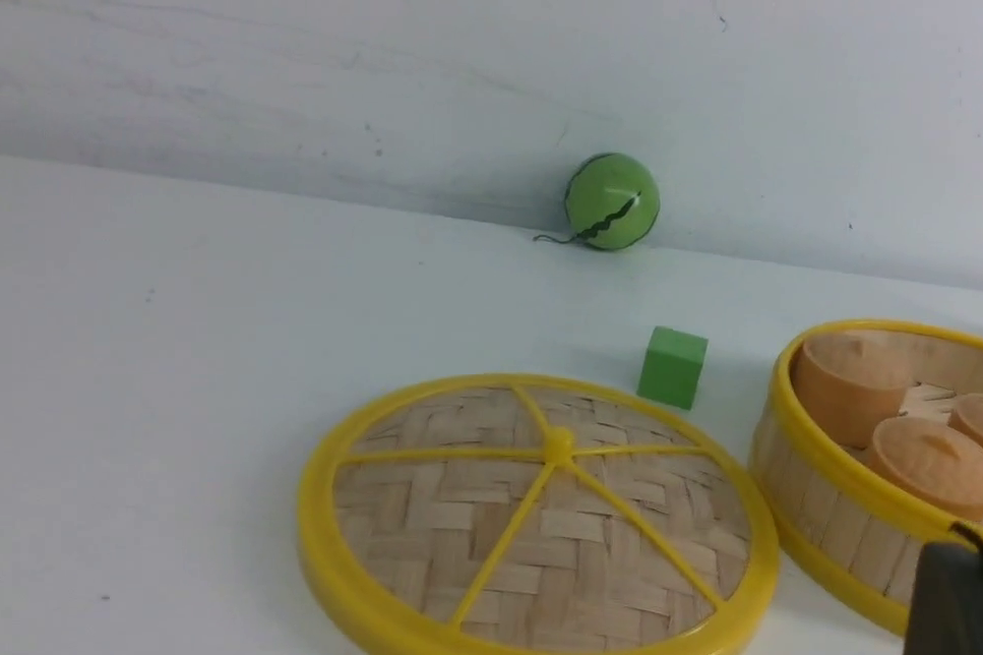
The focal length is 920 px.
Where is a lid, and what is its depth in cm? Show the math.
Location: (538, 534)
Endpoints: (297, 519), (777, 571)
Apparent size = √((777 - 297)² + (571 - 519)²) = 483 px
Physical size ≈ 21.2 cm
Depth = focal length × physical size / apparent size = 920 × 21.2 / 483 = 40.4 cm
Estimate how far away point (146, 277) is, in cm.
56.9
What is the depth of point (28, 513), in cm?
38.4
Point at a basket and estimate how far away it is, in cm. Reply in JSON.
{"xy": [832, 504], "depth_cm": 42.9}
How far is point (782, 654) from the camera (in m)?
0.398
